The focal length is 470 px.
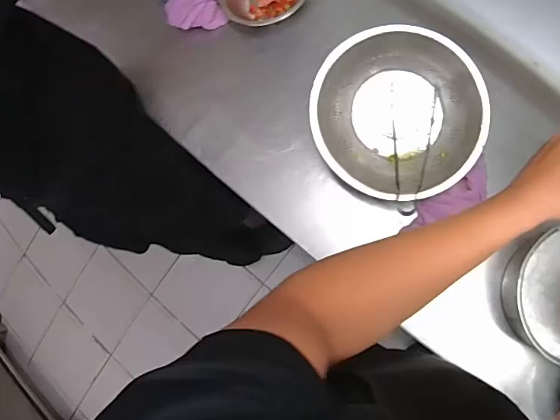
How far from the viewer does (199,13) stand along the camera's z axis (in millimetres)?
792

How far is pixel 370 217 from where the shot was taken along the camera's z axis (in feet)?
2.291

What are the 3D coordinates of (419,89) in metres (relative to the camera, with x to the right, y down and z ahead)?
(0.201, -0.180, 0.653)

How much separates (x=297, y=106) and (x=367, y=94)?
0.128 metres

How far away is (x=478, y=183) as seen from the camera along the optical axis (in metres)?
0.646

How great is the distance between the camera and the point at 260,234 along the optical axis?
1.254 meters

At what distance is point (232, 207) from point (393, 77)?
0.496 metres

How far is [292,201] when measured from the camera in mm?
723

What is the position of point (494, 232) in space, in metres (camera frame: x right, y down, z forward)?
(0.195, 0.020, 0.396)

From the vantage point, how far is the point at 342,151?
2.097 feet

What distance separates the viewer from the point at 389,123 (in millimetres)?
661

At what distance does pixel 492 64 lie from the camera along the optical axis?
26.77 inches

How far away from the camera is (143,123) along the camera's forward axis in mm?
726

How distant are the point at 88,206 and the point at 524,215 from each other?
646 mm

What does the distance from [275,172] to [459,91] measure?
306 mm

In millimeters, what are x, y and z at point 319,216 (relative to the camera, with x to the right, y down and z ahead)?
(60, 9, 711)
